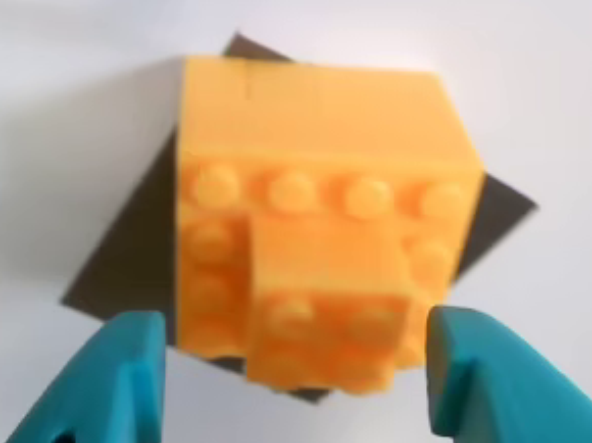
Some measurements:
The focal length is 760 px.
**Need depth of point (x=558, y=78) from the camera.**
9.8 centimeters.

**How far back from the lens is point (x=217, y=284)?**
7.9 centimeters.

**Measure the straight-line distance from point (x=211, y=50) to point (x=370, y=370).**
4.0 centimeters.

**How far is it from point (x=84, y=5) over to point (x=186, y=278)?**
3.3 centimeters.

**Report the depth value at point (x=84, y=5).**
8.3 centimeters.

**What's the distance from my viewpoint to point (x=186, y=278)?**
7.8 centimeters.

**What is the distance between the camera and point (x=370, y=370)?**
7.8 centimeters.

